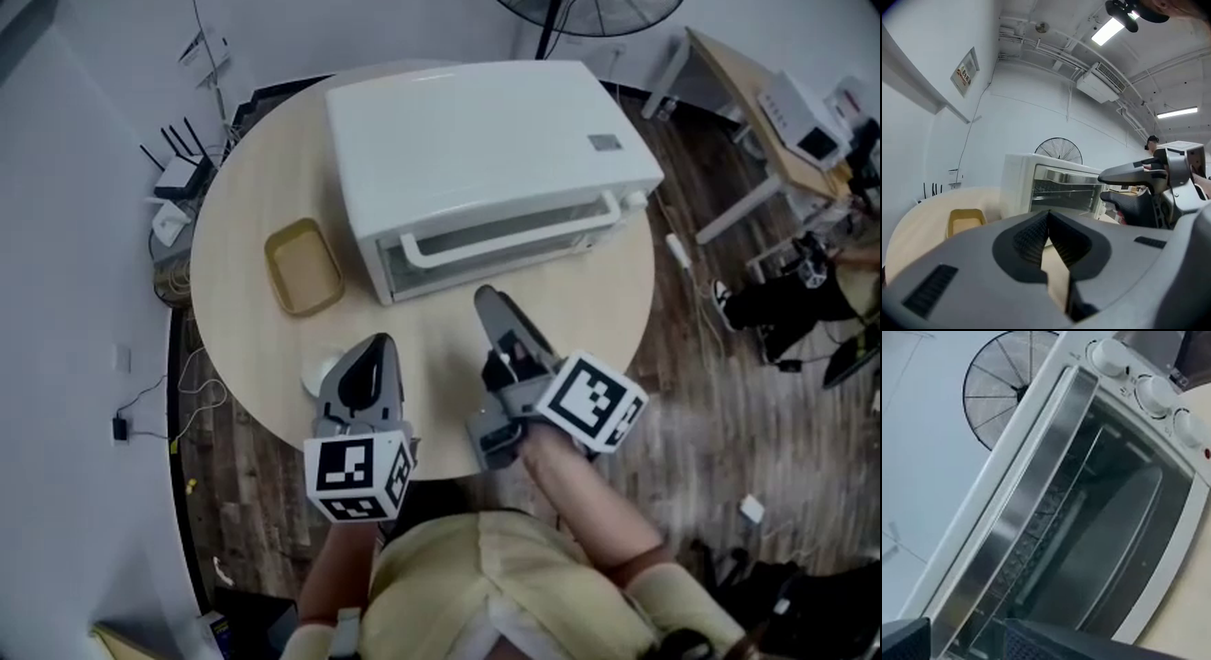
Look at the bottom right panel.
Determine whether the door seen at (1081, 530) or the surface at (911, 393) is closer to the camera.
door seen at (1081, 530)
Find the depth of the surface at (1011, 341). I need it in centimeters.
106.4
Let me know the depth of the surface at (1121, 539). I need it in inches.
10.4
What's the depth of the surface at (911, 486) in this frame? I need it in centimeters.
150.2
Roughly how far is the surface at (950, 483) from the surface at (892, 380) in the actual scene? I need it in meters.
1.063
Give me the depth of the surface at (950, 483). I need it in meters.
1.565
